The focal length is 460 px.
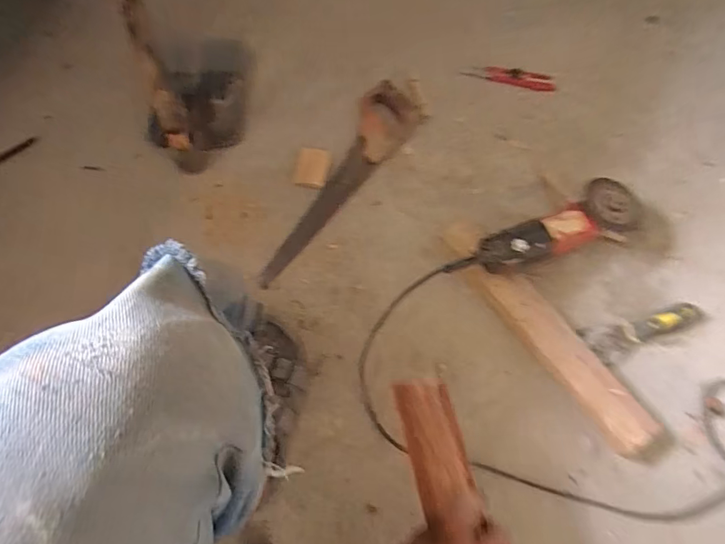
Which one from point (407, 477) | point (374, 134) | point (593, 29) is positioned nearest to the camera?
point (407, 477)

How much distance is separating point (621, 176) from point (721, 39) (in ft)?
1.217

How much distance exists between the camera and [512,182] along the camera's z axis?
808 millimetres

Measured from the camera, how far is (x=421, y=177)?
806 mm

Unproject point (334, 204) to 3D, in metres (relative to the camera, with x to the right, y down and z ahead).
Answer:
(-0.049, -0.119, 0.796)

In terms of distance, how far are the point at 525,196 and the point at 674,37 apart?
0.463m

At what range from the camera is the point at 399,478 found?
648 millimetres

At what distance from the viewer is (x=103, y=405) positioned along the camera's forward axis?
6.97 inches

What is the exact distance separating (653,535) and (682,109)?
708mm

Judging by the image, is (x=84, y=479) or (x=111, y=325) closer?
(x=84, y=479)

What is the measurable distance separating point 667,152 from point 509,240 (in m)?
0.395

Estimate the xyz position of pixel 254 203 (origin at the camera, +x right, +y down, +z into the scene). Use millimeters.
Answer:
(-193, -122, 809)

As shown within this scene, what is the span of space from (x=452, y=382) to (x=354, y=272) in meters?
0.233

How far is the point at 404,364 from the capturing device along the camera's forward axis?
0.706m

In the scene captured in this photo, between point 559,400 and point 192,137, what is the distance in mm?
727

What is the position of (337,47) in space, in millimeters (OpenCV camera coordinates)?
(-74, -674, 1366)

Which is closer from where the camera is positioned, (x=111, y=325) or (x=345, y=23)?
(x=111, y=325)

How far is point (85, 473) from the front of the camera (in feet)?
0.549

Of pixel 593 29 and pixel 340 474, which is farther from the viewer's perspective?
pixel 593 29

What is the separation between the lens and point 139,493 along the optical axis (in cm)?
18.3

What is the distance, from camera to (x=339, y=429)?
67.5cm

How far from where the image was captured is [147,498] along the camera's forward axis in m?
0.186

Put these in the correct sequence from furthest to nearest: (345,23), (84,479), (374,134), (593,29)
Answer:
(345,23), (593,29), (374,134), (84,479)
